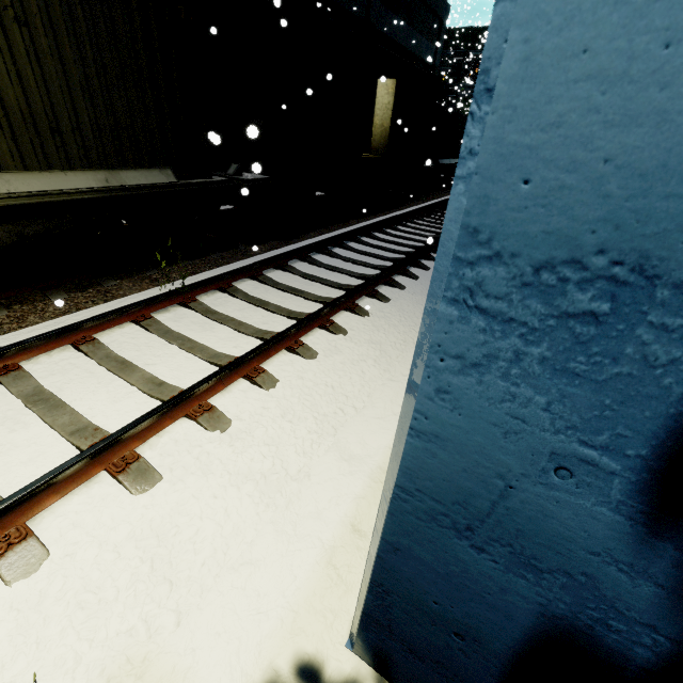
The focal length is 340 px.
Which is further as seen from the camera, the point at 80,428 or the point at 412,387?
the point at 80,428

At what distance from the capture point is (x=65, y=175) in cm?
513

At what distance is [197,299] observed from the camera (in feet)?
17.8

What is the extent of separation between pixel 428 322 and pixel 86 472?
300cm

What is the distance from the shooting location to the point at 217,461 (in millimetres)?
2977

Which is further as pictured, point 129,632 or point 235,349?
point 235,349

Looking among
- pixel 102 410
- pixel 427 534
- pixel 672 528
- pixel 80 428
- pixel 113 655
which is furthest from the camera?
pixel 102 410

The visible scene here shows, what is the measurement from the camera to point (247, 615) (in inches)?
85.6

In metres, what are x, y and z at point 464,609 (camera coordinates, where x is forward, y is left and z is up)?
(1.33, -0.48, -1.04)

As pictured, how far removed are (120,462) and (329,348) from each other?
2.66 metres

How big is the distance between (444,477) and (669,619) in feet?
2.10

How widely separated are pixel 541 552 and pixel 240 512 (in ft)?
7.48

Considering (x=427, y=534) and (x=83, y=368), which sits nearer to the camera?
(x=427, y=534)

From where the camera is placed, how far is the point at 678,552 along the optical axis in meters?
0.81

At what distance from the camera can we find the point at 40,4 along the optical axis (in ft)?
14.4

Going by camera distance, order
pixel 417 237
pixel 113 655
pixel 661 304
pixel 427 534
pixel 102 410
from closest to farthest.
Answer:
1. pixel 661 304
2. pixel 427 534
3. pixel 113 655
4. pixel 102 410
5. pixel 417 237

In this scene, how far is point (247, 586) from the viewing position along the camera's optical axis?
7.54 feet

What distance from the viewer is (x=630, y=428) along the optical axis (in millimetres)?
755

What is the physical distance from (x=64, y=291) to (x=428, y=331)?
6665 mm

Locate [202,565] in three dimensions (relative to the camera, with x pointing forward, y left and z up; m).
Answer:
(2.36, 0.96, -1.54)

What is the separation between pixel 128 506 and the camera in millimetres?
2551

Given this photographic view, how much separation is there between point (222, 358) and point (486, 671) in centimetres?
365

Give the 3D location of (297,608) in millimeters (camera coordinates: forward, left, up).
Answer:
(2227, 289, -1743)
